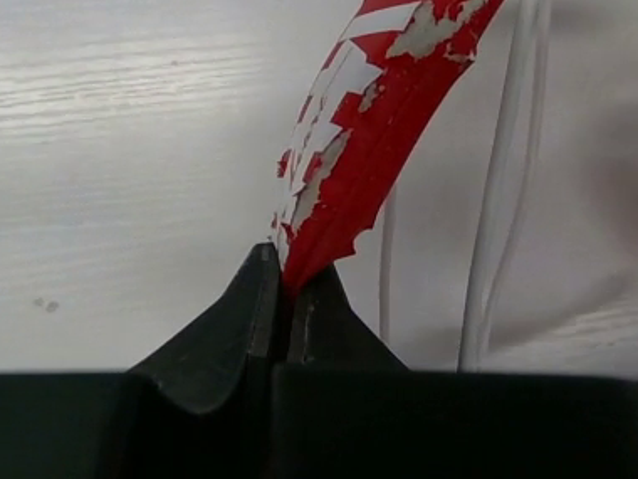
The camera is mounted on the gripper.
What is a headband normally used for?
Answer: Holding hair back from the face.
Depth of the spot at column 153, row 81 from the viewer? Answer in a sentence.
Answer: From the lens, the spot at column 153, row 81 is about 234 mm away.
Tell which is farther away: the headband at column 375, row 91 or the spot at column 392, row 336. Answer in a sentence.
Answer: Looking at the headband at column 375, row 91 and the spot at column 392, row 336, the one further back is the spot at column 392, row 336.
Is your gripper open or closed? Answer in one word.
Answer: Closed
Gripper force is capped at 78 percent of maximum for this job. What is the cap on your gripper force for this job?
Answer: My gripper force is capped at 78 percent of maximum.
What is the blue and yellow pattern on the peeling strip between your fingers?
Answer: It's red and white, not blue and yellow.
